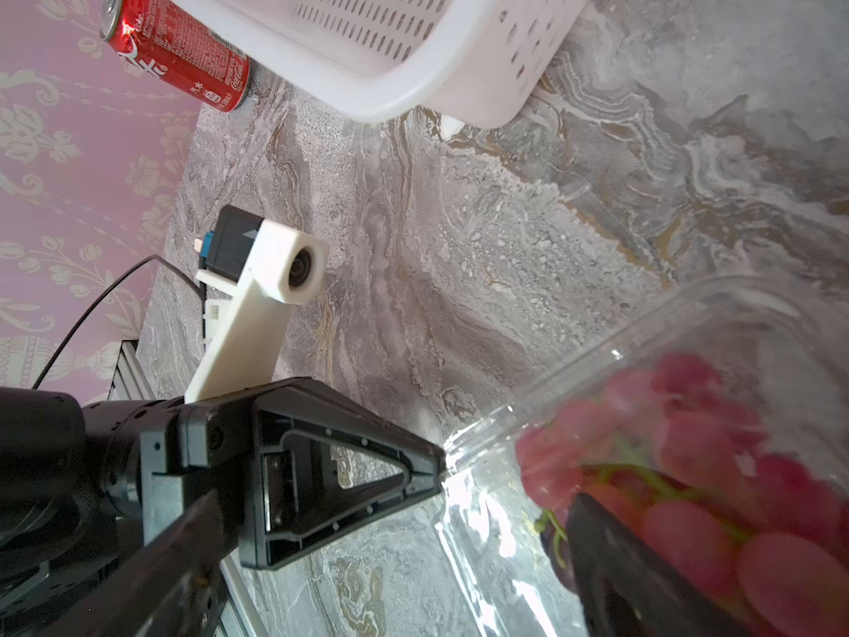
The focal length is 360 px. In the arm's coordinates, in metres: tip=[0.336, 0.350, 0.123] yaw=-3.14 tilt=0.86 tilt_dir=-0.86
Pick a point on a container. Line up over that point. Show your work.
Container: pixel (793, 396)
Where the gripper would land: (521, 448)
Offset right in the picture ≈ 0.096 m
Offset up in the picture ≈ 0.028 m
Picture right, in the arm's axes = (cos(yaw), sin(yaw)) = (cos(-3.14), sin(-3.14)) = (-1.000, -0.002)
Picture up, in the arm's axes = (-sin(yaw), cos(yaw)) = (0.002, -1.000)
Move = offset right × picture right + offset up × picture up = 0.096 × (-1.000, -0.002) + 0.028 × (0.002, -1.000) = (-0.096, -0.028) m
New position = tip + move = (0.336, 0.350) + (-0.096, -0.028) = (0.240, 0.322) m
Length of the move = √((-0.096)² + (-0.028)²) = 0.100 m
Lined up before moving (within 0.02 m)? 0.100 ≥ 0.02, so no
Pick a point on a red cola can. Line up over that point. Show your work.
Red cola can: pixel (149, 29)
Where the gripper would land: (521, 448)
Offset right in the picture ≈ -0.259 m
Offset up in the picture ≈ 0.296 m
Picture right, in the arm's axes = (cos(yaw), sin(yaw)) = (cos(-3.14), sin(-3.14)) = (-1.000, -0.002)
Picture up, in the arm's axes = (-sin(yaw), cos(yaw)) = (0.002, -1.000)
Move = offset right × picture right + offset up × picture up = -0.259 × (-1.000, -0.002) + 0.296 × (0.002, -1.000) = (0.260, -0.295) m
New position = tip + move = (0.336, 0.350) + (0.260, -0.295) = (0.596, 0.055) m
Length of the move = √(0.260² + (-0.295)²) = 0.393 m
Lined up before moving (within 0.02 m)? 0.393 ≥ 0.02, so no
